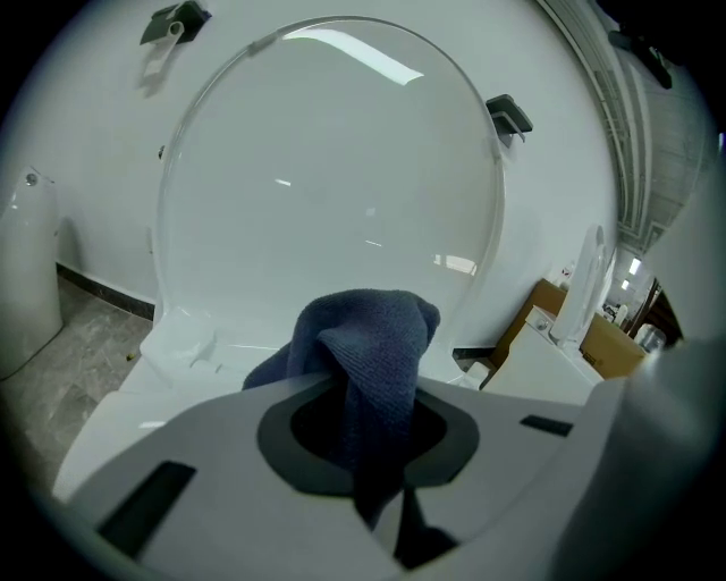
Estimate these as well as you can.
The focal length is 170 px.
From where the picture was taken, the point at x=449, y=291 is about 18.3 cm away.
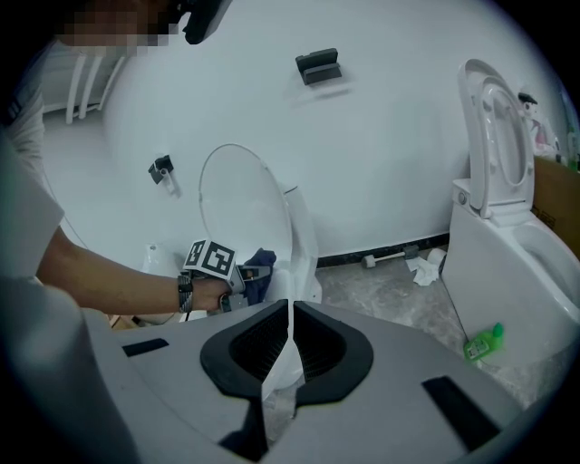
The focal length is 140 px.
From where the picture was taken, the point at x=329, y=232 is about 77.6 cm away.
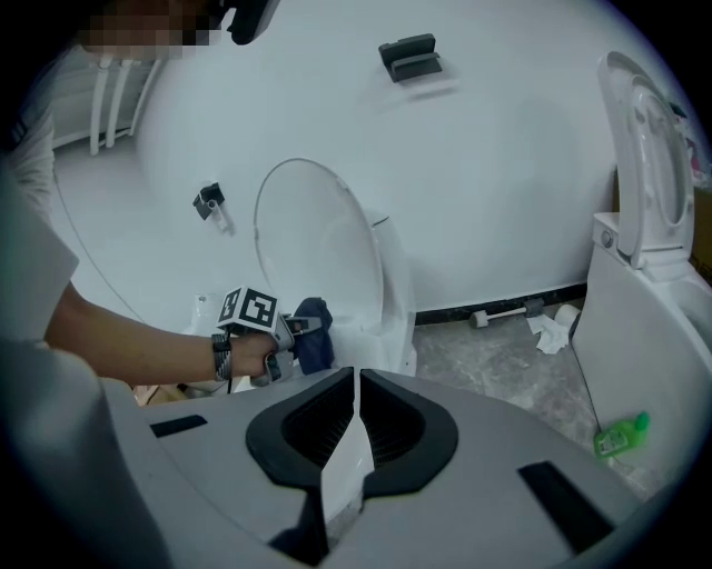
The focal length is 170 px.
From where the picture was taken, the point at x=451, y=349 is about 64.6 cm away.
